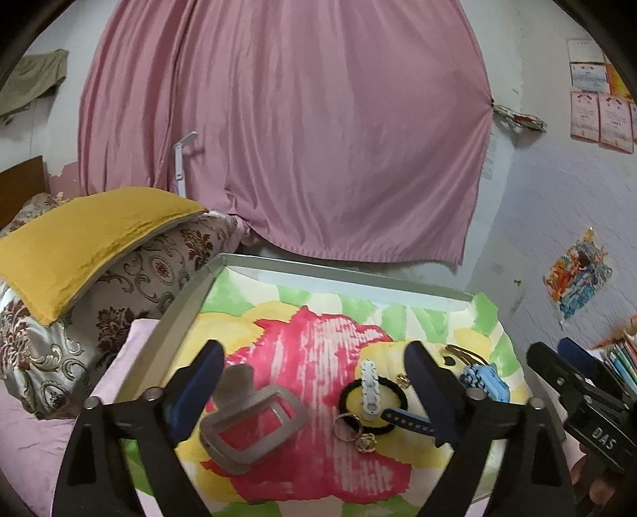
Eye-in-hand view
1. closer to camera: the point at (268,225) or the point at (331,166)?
The point at (331,166)
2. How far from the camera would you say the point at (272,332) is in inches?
About 8.6 inches
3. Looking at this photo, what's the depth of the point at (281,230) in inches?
About 48.8 inches
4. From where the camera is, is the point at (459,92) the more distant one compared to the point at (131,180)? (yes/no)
No
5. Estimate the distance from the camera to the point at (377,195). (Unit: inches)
About 43.3 inches
